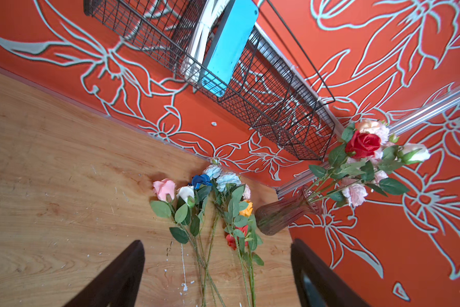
Operator: Looking at the image, does the red rose at (364, 143) sit to the right of the end effector?
Robot: yep
Operator: how much further forward from the gripper tips to the red rose at (364, 143)
Give it in mm.
Robot: roughly 265 millimetres
